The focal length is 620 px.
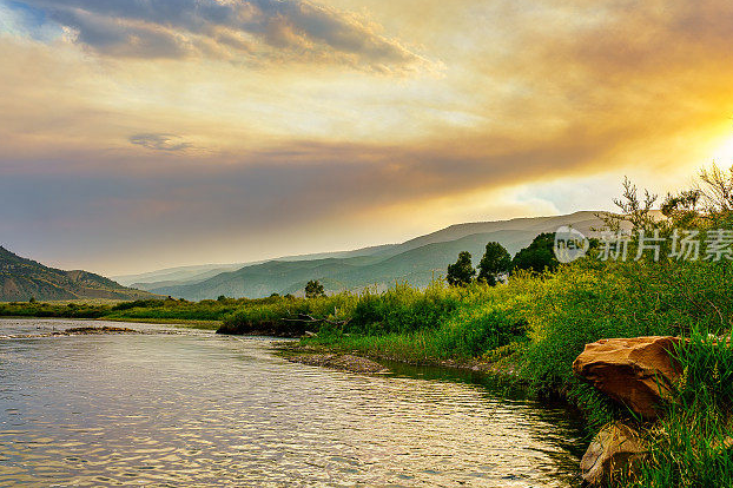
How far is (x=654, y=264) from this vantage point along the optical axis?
774 inches

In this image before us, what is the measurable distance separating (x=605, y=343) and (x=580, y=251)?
13.5 meters

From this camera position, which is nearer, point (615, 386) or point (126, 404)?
point (615, 386)

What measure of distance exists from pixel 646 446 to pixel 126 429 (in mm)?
13840

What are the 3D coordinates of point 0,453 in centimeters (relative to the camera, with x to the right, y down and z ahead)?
(-888, 508, 1464)

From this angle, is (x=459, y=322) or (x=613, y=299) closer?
(x=613, y=299)

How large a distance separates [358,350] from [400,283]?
1174cm

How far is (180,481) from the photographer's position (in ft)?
42.0

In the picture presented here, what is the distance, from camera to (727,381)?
36.0ft

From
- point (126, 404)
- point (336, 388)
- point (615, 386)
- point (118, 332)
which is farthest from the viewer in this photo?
point (118, 332)

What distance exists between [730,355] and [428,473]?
6.56 meters

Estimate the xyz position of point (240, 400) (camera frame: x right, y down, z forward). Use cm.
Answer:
(-490, 610, 2387)

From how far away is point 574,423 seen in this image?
20.3 metres

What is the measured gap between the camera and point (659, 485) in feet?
31.6

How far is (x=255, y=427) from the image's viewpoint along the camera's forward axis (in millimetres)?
18707

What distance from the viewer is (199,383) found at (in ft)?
94.2

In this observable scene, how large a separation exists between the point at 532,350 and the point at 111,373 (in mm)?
21607

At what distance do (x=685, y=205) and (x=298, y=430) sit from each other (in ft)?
50.3

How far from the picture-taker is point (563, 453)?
16113 mm

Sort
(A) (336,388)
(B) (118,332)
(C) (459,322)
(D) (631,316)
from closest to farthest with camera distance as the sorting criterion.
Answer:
(D) (631,316)
(A) (336,388)
(C) (459,322)
(B) (118,332)

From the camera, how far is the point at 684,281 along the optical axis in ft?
58.6

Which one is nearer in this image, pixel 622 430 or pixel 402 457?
pixel 622 430

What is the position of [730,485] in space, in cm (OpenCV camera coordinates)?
(493, 328, 857)
